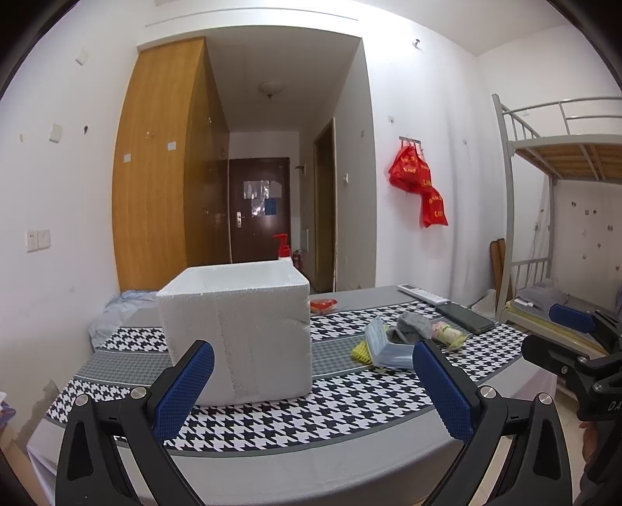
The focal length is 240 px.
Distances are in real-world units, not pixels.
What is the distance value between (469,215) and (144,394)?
2.265 metres

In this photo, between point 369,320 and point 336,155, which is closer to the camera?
point 369,320

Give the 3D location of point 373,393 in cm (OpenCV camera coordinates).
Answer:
(8.4, 17.2, 29.7)

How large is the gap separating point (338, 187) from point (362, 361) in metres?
2.043

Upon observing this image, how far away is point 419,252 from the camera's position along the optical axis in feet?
5.467

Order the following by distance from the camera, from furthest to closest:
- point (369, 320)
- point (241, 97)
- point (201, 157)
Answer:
point (241, 97), point (201, 157), point (369, 320)

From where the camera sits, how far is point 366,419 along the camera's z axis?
0.247 meters

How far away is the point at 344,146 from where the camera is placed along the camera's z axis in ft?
6.355

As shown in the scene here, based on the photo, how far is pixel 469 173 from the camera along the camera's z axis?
1660 millimetres

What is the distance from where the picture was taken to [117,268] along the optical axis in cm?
127.7

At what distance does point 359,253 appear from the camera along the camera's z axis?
185.7cm

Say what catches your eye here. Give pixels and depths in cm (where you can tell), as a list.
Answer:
- white foam box (241,331): 25.4 cm
- grey sock (414,325): 36.7 cm
- bunk bed (549,224)
- yellow cloth (360,350): 38.7 cm

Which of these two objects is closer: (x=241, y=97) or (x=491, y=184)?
(x=491, y=184)

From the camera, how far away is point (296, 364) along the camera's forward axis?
283 millimetres

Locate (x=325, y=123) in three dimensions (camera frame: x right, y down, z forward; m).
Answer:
(0.142, -1.667, 2.361)

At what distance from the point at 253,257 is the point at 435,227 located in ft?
9.959

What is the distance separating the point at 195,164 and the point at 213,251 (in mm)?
1048

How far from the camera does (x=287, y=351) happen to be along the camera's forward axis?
276 millimetres
